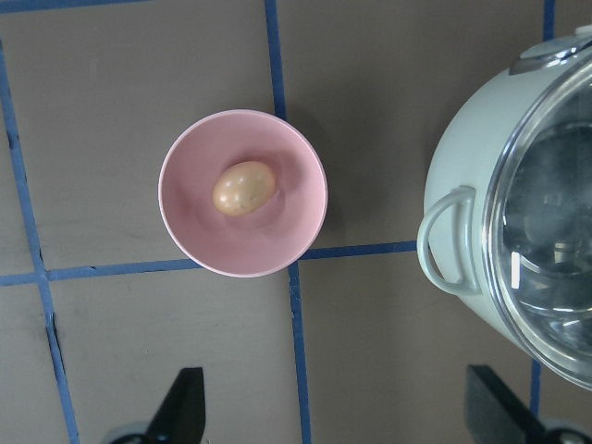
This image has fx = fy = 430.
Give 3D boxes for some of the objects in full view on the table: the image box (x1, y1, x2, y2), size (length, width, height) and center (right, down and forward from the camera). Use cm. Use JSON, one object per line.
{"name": "pink bowl", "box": [158, 110, 327, 278], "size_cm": [13.2, 13.0, 5.3], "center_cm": [-4.3, -2.6, 37.0]}

